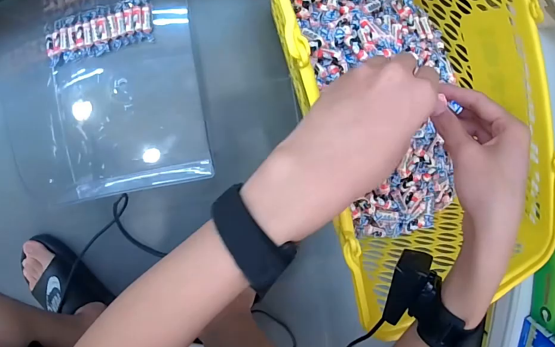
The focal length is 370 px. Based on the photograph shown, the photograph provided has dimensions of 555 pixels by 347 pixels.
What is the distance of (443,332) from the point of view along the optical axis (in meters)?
0.257

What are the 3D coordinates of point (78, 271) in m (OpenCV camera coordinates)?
(-0.312, 0.148, 0.502)

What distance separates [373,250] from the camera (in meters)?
0.524

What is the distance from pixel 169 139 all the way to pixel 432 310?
42.6 centimetres

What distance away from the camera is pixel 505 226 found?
232mm

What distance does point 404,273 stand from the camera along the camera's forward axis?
0.971 feet

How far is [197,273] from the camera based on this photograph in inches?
8.31

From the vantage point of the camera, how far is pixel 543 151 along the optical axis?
37.3 centimetres

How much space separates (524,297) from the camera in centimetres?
55.2

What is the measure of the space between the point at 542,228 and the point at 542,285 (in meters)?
0.212

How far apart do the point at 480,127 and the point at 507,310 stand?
0.460 m

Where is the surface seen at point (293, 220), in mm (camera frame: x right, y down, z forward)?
(9, 27, 214)

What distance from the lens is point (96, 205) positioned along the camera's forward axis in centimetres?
52.3

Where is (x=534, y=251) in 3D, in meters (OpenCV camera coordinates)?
(0.345, 0.094, 0.395)

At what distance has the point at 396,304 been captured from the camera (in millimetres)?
309
